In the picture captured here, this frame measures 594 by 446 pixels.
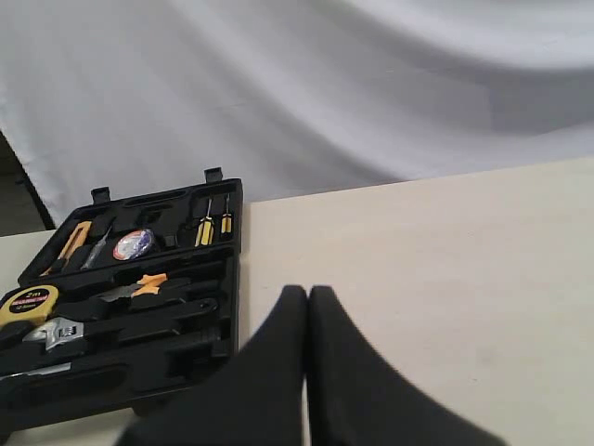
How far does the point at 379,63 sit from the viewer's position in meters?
0.80

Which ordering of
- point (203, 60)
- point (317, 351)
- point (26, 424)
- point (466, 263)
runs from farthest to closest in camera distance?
1. point (203, 60)
2. point (466, 263)
3. point (26, 424)
4. point (317, 351)

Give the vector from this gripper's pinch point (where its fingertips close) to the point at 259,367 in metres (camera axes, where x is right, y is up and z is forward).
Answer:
(-0.008, 0.007, -0.044)

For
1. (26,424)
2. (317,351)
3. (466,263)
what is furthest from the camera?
(466,263)

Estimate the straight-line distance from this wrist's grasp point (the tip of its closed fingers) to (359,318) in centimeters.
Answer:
33.0

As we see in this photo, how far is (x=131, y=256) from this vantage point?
553 mm

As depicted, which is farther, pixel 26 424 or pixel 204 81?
pixel 204 81

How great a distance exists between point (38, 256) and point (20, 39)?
0.50 meters

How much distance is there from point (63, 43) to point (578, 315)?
91.2cm

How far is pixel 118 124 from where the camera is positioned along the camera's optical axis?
3.039 feet

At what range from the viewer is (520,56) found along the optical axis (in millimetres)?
773

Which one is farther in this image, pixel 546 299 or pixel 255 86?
pixel 255 86

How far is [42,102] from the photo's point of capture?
3.041 ft

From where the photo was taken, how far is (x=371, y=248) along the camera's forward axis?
540 mm

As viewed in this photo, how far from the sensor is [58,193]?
1031 millimetres

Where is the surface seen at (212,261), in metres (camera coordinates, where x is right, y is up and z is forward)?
(-0.097, -0.066, 0.528)

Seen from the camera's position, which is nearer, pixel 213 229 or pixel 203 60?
pixel 213 229

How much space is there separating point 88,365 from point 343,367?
14.96 inches

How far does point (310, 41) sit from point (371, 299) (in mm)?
512

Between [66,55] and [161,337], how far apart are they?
2.245 ft

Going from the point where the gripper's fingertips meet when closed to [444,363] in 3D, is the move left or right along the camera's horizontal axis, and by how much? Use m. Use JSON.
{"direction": "right", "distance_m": 0.118}

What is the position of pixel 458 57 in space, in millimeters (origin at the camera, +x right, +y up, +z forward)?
(274, 249, 781)

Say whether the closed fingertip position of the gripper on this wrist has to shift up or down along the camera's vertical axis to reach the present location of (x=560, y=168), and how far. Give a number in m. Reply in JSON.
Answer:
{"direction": "up", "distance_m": 0.083}

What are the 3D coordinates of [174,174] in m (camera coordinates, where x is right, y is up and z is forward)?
(-0.256, 0.063, 0.961)

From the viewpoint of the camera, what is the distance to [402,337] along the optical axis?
0.41 m

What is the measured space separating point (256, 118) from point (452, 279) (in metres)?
0.53

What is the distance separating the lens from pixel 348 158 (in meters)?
0.88
